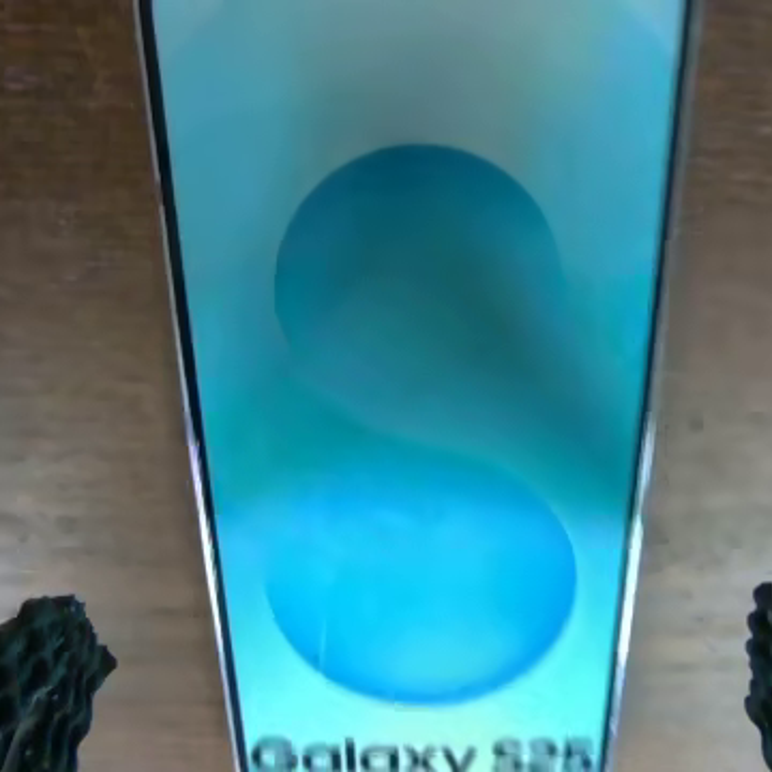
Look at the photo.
finger-to-phone at 419,365 gap	4 cm
